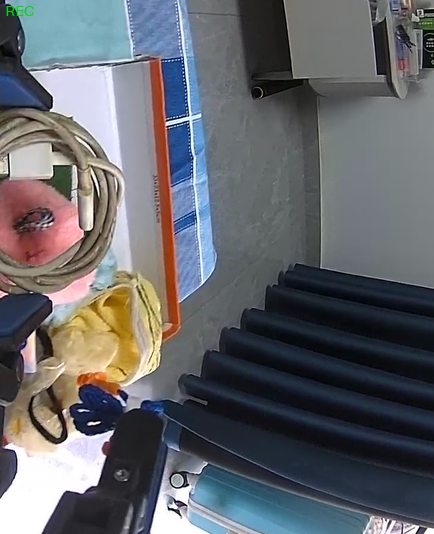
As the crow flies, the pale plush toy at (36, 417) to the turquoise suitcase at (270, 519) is 1.01 metres.
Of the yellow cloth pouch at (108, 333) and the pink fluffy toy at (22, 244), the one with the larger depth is the yellow cloth pouch.
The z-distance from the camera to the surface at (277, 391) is 1.02 metres.
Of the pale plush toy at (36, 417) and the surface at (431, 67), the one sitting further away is the surface at (431, 67).
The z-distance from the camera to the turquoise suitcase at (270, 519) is 1.02 metres.
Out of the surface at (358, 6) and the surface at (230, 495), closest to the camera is the surface at (358, 6).
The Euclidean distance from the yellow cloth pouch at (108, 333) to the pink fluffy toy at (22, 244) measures 0.11 metres.
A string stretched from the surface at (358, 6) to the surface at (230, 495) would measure 1.20 metres.
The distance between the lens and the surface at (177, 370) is 1.08 metres.
